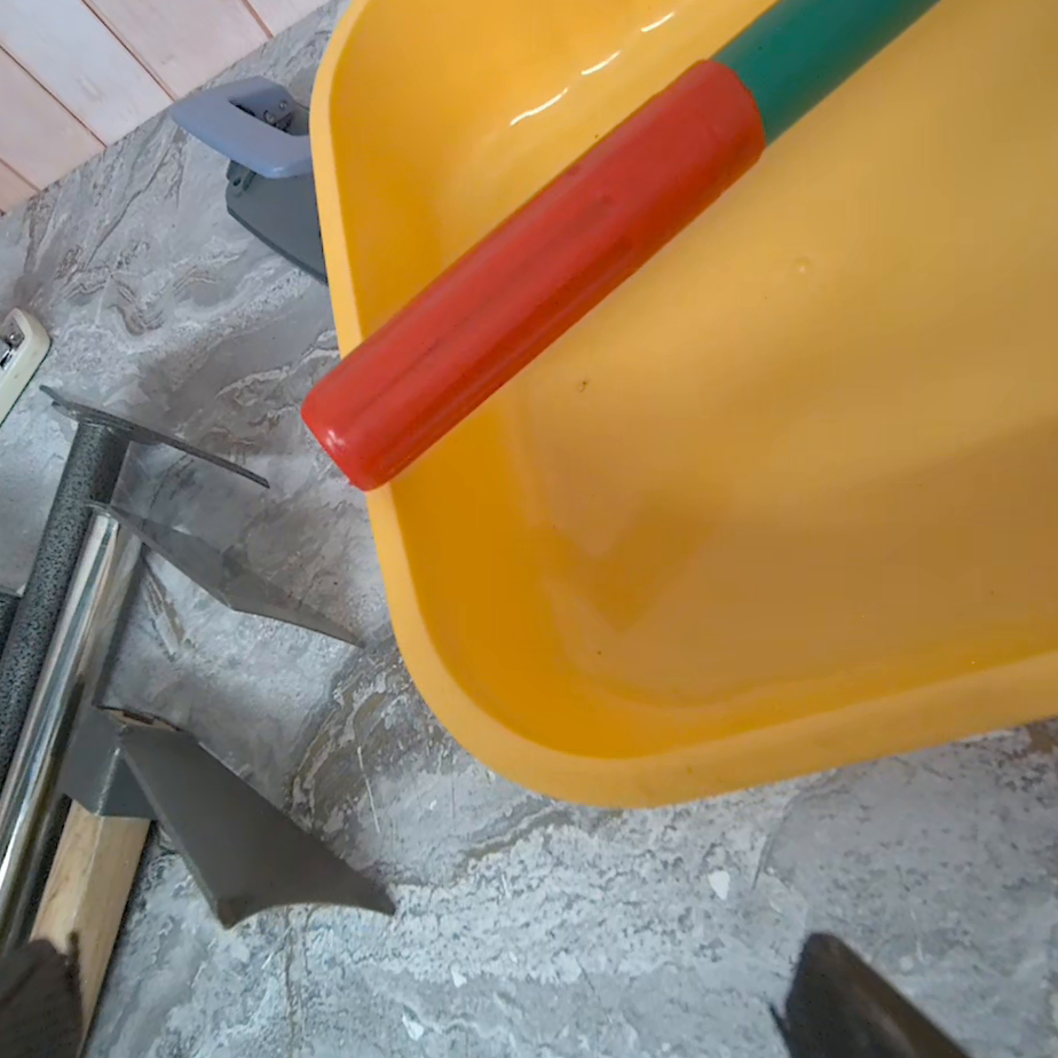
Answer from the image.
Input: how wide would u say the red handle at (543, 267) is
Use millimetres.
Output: 25 millimetres.
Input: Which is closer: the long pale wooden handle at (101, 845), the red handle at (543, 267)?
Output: The red handle.
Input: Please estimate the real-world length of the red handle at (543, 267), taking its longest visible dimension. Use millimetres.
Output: 110 millimetres.
